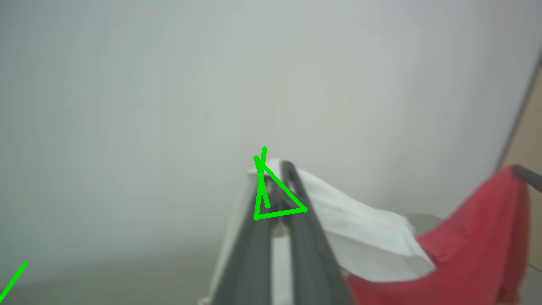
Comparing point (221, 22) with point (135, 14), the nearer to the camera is point (135, 14).
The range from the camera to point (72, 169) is 37.9 cm.
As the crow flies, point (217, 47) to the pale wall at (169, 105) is 15.4 cm.
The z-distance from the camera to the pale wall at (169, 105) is 41.6 cm.
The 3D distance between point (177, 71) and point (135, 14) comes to 11.5 cm.
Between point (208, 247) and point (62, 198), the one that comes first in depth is point (62, 198).
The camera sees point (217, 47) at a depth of 42.3 cm.
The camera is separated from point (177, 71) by 40.6 cm.
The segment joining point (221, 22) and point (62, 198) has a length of 47.1 cm.
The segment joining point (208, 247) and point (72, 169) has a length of 34.0 cm.
